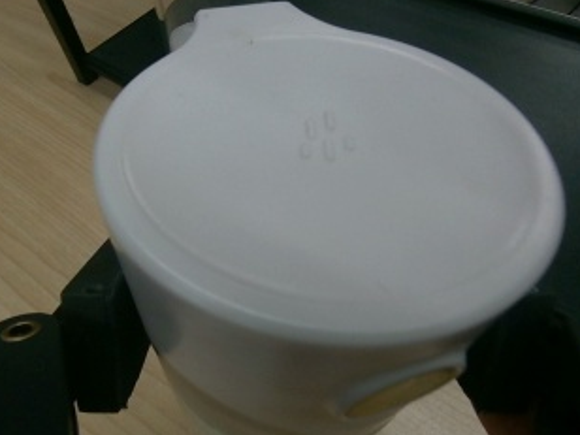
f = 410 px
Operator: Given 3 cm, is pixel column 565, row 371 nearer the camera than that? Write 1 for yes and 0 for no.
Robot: 0
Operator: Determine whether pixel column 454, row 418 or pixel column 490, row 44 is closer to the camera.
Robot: Pixel column 454, row 418.
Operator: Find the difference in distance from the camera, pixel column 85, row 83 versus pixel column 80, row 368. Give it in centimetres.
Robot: Roughly 19.1 cm.
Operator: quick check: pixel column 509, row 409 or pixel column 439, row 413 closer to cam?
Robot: Pixel column 509, row 409.
